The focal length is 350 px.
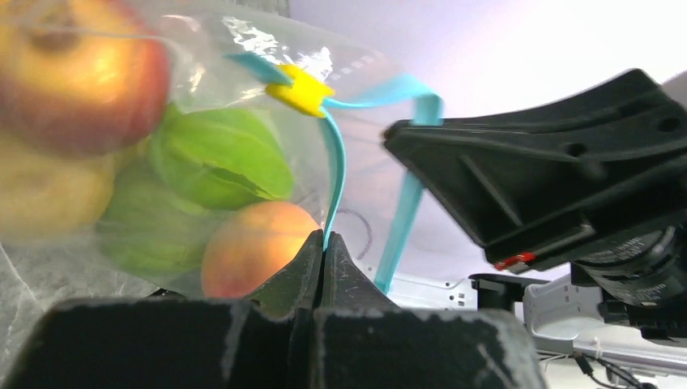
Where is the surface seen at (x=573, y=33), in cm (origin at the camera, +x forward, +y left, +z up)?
(53.0, -35.4, 25.0)

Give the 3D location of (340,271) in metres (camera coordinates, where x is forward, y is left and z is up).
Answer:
(0.097, 0.001, -0.021)

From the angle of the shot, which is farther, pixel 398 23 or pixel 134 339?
pixel 398 23

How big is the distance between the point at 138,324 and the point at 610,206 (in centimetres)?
18.9

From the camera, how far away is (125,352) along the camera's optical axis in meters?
0.031

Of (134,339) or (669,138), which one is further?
(669,138)

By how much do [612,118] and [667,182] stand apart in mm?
35

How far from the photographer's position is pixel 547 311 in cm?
38.9

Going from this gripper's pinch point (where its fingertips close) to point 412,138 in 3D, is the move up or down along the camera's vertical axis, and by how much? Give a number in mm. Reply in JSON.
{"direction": "up", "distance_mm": 44}

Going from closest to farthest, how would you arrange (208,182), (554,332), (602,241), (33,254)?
1. (602,241)
2. (208,182)
3. (33,254)
4. (554,332)

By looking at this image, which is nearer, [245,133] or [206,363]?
[206,363]

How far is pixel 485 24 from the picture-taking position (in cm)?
56.5

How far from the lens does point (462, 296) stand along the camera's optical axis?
46.2 cm

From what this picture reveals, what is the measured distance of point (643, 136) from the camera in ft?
0.456

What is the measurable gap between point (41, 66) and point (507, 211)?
23.3 centimetres

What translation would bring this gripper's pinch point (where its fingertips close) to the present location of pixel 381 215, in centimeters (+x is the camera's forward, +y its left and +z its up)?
(57.5, -8.7, -2.1)

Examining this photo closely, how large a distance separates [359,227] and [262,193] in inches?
22.25

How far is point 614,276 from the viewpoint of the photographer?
200mm

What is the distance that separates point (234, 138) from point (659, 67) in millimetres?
631

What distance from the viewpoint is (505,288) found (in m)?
0.465

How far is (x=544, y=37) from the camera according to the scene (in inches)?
21.40

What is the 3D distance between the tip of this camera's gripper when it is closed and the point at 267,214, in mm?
56

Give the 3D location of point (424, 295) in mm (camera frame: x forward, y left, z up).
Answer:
(453, -106, -128)

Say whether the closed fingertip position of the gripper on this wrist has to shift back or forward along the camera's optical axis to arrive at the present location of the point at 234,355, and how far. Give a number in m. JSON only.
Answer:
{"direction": "back", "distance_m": 0.116}

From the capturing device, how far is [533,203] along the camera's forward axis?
0.171 m

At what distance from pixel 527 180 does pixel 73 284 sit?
354 millimetres

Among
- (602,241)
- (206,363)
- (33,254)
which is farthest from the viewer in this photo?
(33,254)
